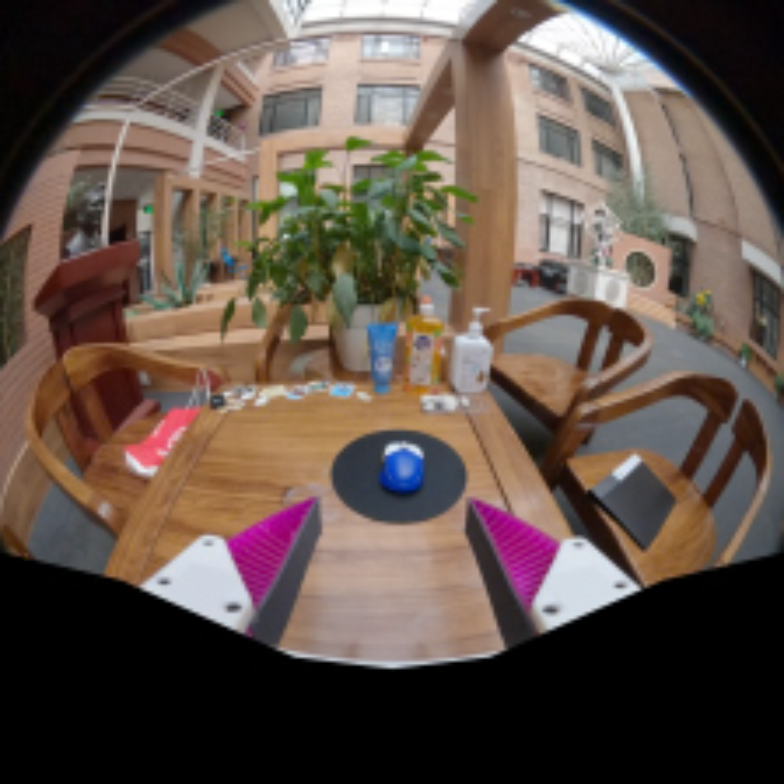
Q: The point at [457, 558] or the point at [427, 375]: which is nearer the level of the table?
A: the point at [457, 558]
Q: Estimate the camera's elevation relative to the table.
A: 13.5 inches
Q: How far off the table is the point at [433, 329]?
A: 6.0 inches
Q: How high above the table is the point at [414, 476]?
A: 1.1 inches
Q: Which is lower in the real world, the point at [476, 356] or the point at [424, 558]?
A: the point at [424, 558]
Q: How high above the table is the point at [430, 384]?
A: 0.9 inches
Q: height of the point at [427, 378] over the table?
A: 1.5 inches
